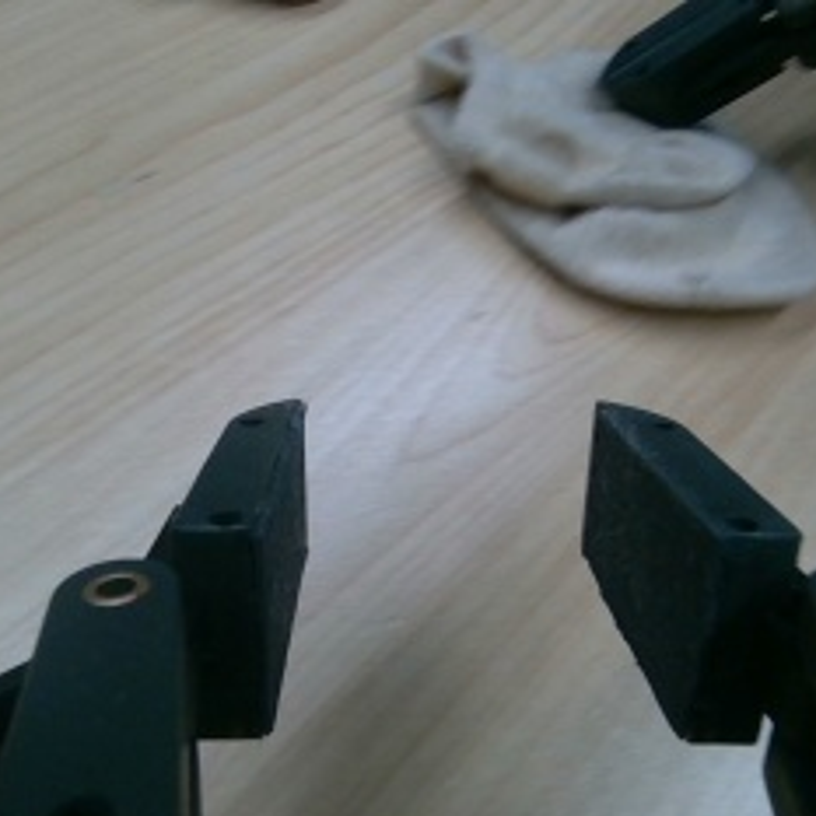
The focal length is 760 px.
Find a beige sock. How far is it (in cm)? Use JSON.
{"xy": [646, 208], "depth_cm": 18.5}
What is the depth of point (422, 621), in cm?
13.7
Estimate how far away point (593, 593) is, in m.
0.14
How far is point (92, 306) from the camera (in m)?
0.17
